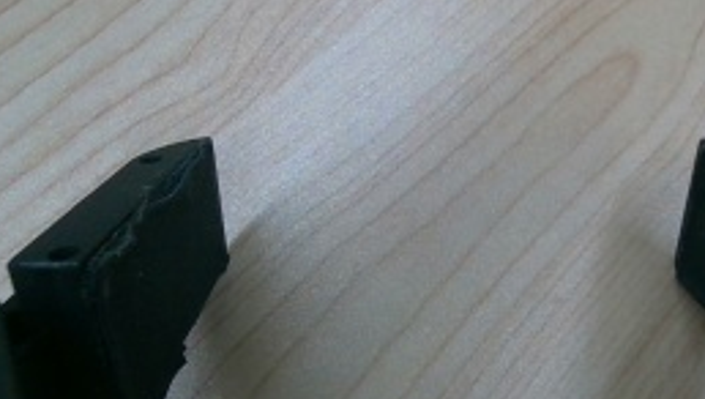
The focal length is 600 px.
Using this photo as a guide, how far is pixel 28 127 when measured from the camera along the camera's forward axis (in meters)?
0.119

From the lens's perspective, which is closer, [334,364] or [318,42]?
[334,364]

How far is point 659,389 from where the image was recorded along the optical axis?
89mm

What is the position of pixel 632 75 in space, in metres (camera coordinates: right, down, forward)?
(0.056, -0.025, 0.112)

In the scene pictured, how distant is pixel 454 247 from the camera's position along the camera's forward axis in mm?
102

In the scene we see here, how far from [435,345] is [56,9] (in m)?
0.104

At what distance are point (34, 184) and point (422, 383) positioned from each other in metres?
0.078

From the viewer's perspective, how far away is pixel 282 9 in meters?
0.125

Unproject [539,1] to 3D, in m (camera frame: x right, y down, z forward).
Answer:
(0.040, -0.042, 0.121)

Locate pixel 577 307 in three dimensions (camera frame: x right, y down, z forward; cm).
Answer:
(3.8, 1.8, 9.6)

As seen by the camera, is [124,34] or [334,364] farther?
[124,34]

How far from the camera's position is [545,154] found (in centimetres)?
10.7

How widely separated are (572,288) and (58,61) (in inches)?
4.26

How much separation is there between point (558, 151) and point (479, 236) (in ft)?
0.075

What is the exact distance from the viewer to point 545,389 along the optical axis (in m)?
0.091

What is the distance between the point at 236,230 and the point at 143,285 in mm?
36

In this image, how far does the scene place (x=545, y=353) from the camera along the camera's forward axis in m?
0.093

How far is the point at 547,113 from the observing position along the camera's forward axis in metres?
0.110

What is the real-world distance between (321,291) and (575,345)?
4.3 cm

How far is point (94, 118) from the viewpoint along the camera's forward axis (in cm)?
11.8

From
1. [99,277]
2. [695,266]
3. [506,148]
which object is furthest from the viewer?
[506,148]

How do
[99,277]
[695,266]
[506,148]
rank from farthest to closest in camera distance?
[506,148]
[695,266]
[99,277]
